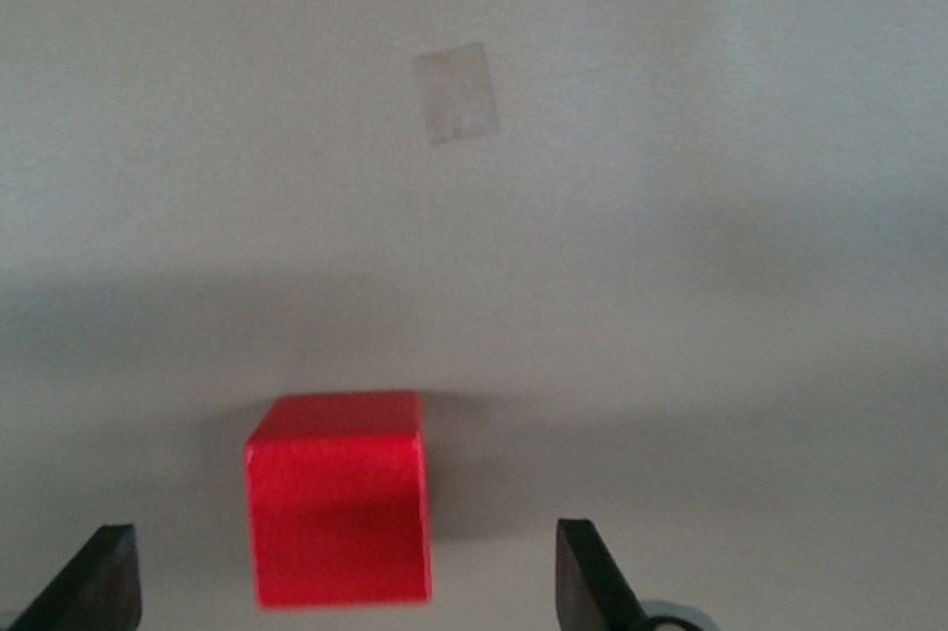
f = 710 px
Aligning the fingers with the red block at (336, 471), as seen in the wrist camera, takes a vertical move of 0.5 cm up.
The lateral move that lines the hand up with the red block at (336, 471) is 0.6 cm to the left.
The z-distance from the camera to the red block at (336, 471) is 19.2 cm.
